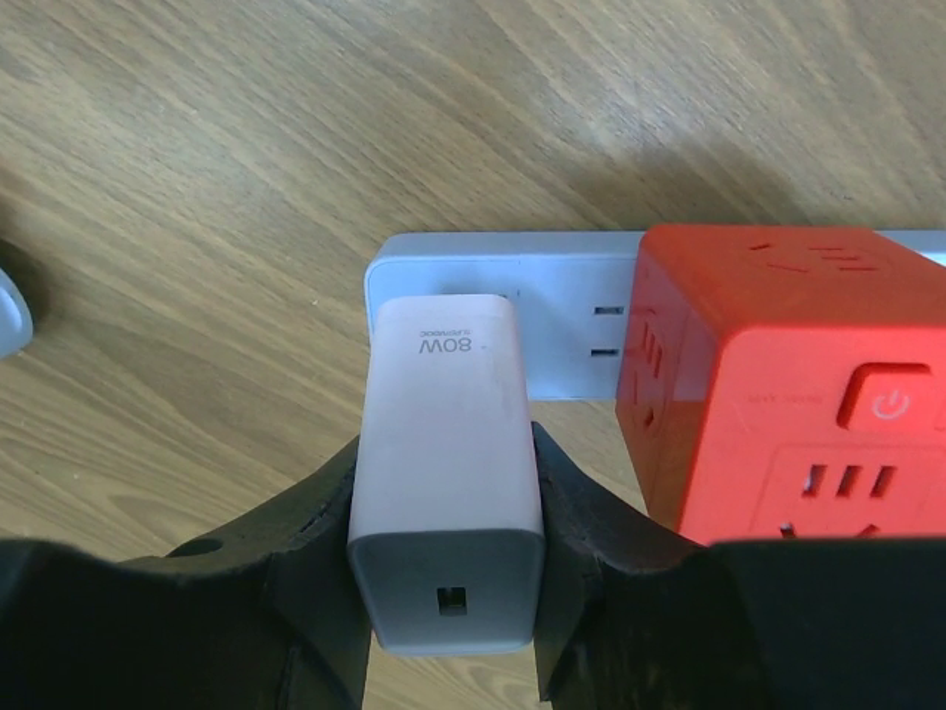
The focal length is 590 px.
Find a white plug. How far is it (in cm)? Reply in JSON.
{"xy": [445, 531], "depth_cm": 9.2}
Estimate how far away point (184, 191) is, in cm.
16.7
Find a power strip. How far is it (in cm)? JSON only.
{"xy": [566, 280], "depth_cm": 15.0}
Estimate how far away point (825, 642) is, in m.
0.03
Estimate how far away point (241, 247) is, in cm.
17.5
